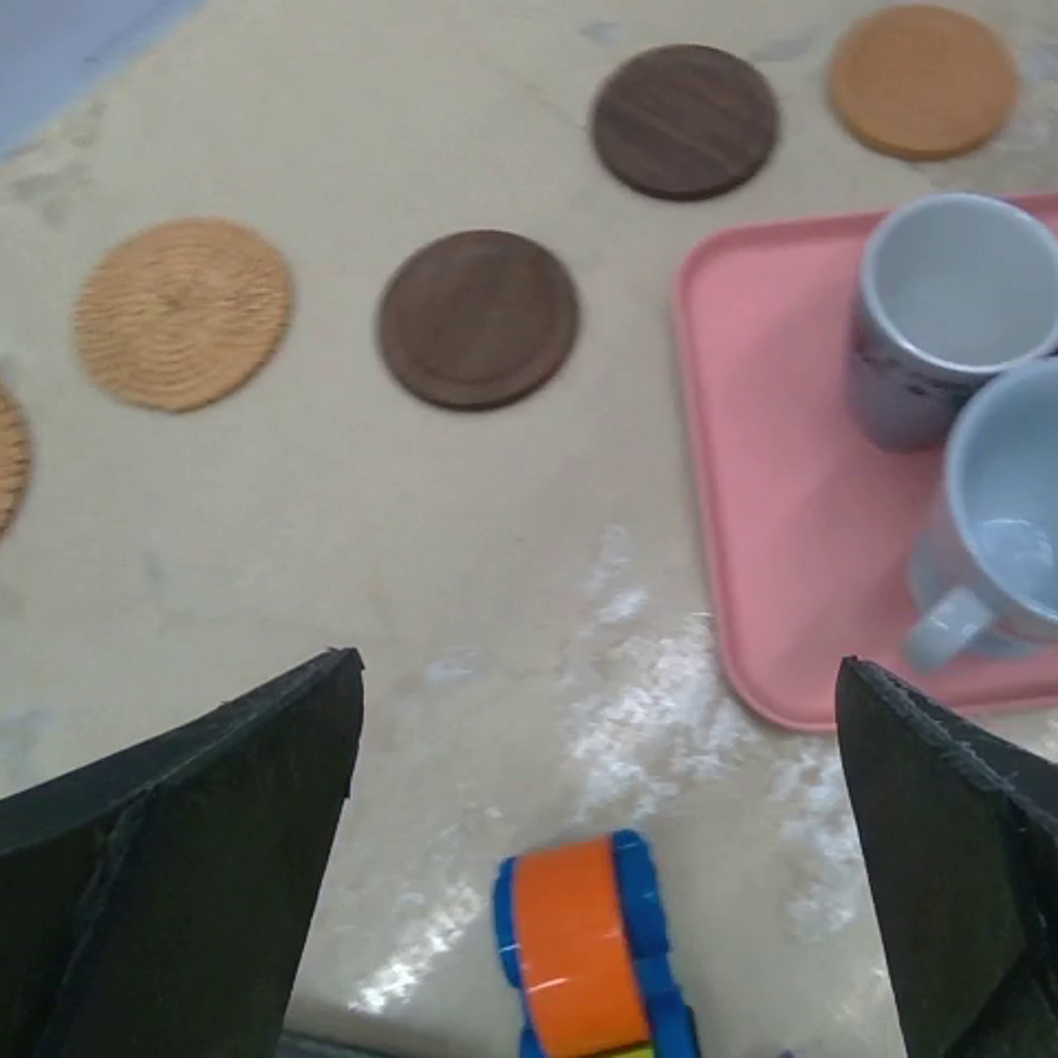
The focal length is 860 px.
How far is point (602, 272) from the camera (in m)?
0.389
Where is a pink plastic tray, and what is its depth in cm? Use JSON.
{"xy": [810, 508], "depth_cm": 34.9}
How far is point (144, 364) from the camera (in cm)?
37.9
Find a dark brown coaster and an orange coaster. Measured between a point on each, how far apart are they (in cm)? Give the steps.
Dark brown coaster: pixel (686, 115), depth ≈ 40.8 cm
Orange coaster: pixel (922, 76), depth ≈ 41.0 cm
Difference in the image plane ≈ 11.6 cm
Depth difference = 41.0 - 40.8 = 0.2 cm
Total distance = √(difference in the image plane² + depth difference²) = √(11.6² + 0.2²) = 11.6 cm
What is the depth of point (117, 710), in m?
0.336
